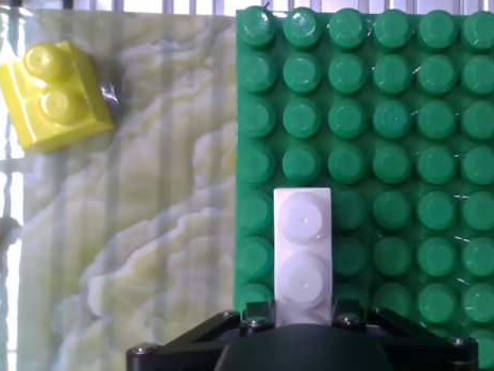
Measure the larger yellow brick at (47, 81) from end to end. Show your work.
Physical size ≈ 7.5 cm
Edge pixels: (34, 45), (70, 143)
Size in pixels = √((70 − 34)² + (143 − 45)²) = 104 px
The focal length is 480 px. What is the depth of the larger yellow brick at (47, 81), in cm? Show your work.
Depth = focal length × physical size ÷ size in pixels = 480 × 7.5 ÷ 104 = 34.6 cm
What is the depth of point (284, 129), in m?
0.332
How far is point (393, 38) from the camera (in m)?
0.332
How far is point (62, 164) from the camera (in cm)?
37.8
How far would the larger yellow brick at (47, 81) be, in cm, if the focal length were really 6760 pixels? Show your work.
Depth = focal length × physical size ÷ size in pixels = 6760 × 7.5 ÷ 104 = 487.5 cm
